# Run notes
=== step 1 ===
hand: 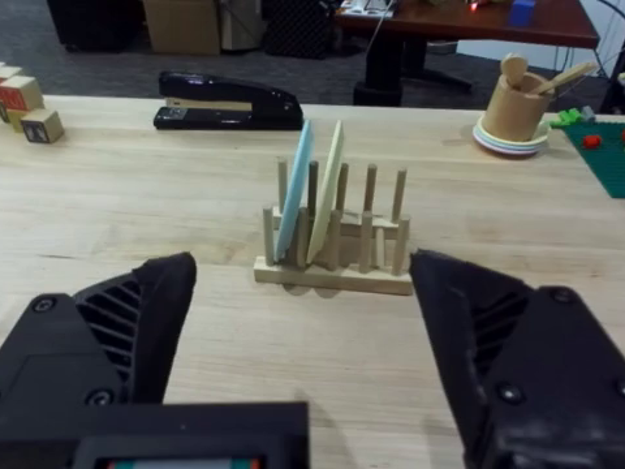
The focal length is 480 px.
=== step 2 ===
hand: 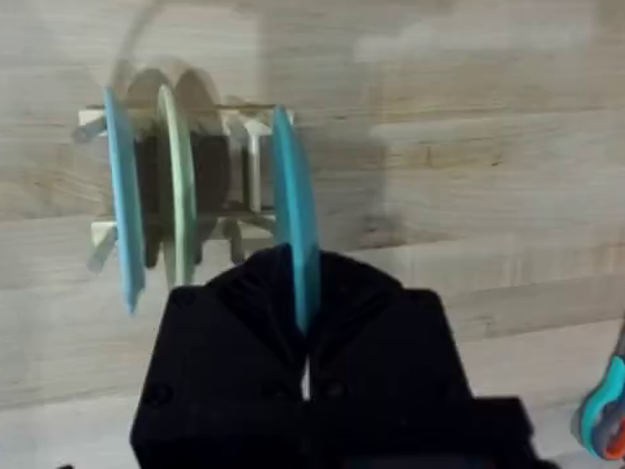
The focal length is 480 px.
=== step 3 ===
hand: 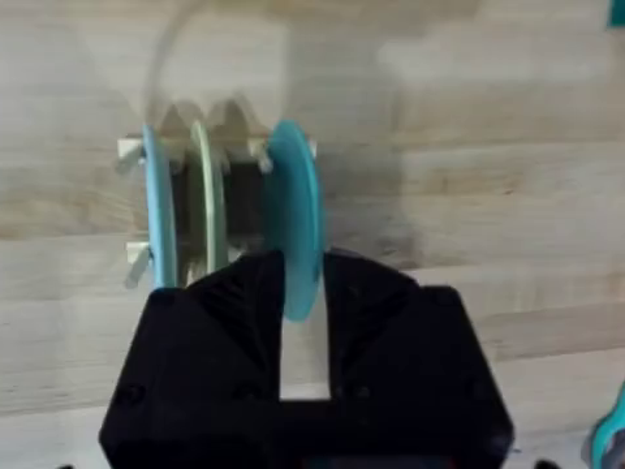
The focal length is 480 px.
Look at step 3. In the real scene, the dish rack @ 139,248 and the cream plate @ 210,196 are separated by 11.6 centimeters, point to point.
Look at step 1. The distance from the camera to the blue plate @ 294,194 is 33.3 centimeters.
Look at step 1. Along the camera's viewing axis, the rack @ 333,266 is 38.2 centimeters out.
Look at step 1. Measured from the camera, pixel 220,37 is 308.1 centimeters away.
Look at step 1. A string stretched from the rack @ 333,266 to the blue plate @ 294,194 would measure 7.8 centimeters.
